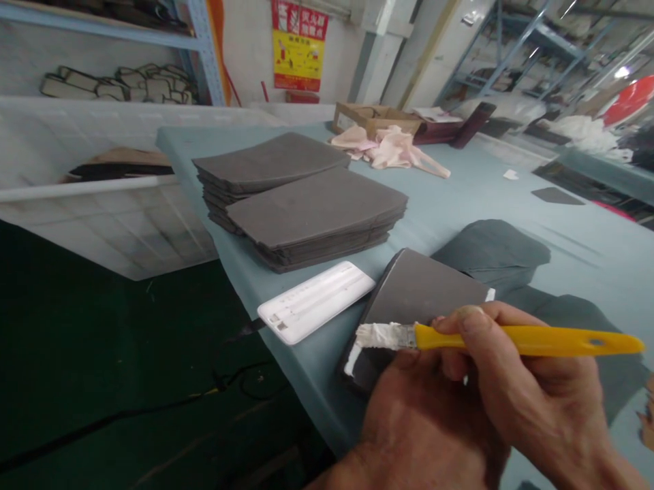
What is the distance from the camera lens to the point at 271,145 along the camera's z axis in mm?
343

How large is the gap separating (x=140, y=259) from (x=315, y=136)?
918mm

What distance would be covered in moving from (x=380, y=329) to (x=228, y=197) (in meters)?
0.264

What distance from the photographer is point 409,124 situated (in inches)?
29.37

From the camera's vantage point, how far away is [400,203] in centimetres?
28.9

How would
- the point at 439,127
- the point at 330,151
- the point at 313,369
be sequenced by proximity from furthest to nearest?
1. the point at 439,127
2. the point at 330,151
3. the point at 313,369

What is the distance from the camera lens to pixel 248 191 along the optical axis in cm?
27.5

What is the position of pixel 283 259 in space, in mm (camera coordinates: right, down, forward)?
(-55, 26, 287)

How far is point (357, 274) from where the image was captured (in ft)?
0.964

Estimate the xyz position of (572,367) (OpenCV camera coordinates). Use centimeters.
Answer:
(13.2, 8.8, 10.5)

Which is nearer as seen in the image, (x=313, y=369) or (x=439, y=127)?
(x=313, y=369)

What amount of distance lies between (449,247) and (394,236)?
0.102 meters

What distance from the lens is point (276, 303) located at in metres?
0.247

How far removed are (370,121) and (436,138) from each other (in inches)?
14.23

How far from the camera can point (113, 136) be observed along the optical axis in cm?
100.6

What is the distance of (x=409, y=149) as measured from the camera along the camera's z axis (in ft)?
2.188

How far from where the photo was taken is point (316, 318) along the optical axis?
24.3cm

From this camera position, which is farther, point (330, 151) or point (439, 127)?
point (439, 127)

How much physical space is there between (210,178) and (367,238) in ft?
0.766

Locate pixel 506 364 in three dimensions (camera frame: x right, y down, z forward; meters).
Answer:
(0.098, 0.087, 0.109)

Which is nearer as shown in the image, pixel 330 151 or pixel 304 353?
pixel 304 353

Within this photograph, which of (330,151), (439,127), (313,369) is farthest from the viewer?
(439,127)

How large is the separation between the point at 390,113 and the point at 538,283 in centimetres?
91.8
